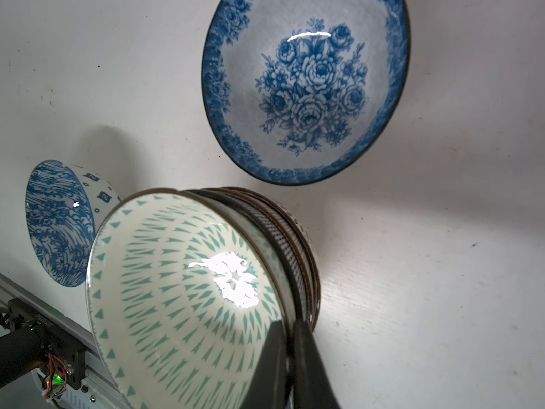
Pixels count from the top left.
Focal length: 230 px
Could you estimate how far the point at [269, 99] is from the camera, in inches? It's roughly 6.7 in from the lens.
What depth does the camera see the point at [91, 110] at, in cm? About 28.2 cm.
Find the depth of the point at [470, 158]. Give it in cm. About 13.5 cm.
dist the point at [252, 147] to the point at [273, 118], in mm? Just about 33 mm.
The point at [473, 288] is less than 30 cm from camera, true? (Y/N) Y
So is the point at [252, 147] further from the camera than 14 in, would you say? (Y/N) N
